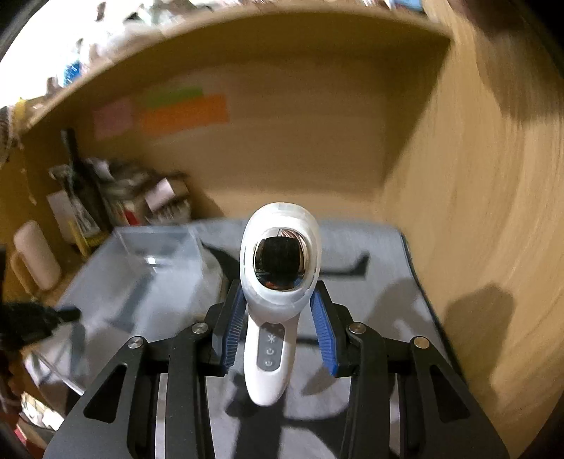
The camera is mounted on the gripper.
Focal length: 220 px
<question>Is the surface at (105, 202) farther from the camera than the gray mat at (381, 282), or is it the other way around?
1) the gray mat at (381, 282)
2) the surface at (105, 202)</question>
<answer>2</answer>
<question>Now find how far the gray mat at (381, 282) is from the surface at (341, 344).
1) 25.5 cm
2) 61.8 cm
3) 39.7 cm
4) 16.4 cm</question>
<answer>1</answer>
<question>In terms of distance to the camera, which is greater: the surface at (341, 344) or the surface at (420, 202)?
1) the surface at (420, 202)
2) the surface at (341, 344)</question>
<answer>1</answer>
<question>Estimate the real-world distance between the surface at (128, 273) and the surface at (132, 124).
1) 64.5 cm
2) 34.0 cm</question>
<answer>2</answer>
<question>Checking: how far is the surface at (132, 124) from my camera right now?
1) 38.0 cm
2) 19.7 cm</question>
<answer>1</answer>
